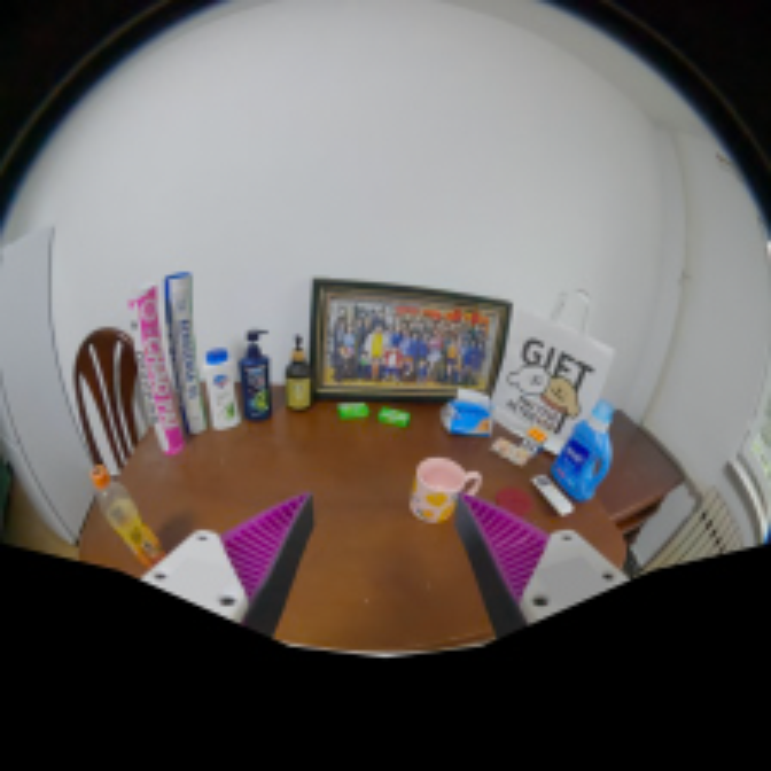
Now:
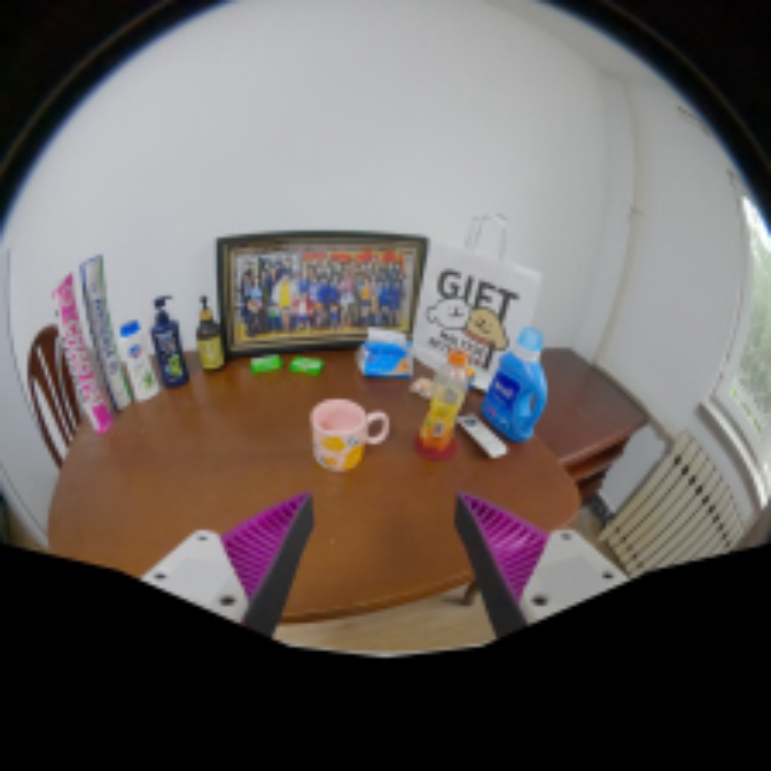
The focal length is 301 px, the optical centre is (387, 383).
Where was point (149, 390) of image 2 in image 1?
[229, 421]
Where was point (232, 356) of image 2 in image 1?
[318, 398]
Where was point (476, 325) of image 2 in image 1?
[553, 392]
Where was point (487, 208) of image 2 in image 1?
[562, 275]
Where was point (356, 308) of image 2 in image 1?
[442, 364]
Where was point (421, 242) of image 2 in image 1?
[505, 307]
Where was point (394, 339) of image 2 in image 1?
[479, 400]
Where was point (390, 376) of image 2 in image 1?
[472, 435]
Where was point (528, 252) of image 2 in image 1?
[593, 318]
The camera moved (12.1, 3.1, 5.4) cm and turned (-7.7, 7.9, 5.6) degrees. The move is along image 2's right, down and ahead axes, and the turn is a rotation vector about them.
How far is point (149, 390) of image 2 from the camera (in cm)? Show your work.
In image 1: (229, 421)
Lens distortion: too large to triangulate
Estimated depth ≈ 59.1 cm
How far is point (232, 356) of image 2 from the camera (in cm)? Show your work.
In image 1: (318, 398)
Lens distortion: too large to triangulate
Estimated depth ≈ 79.2 cm
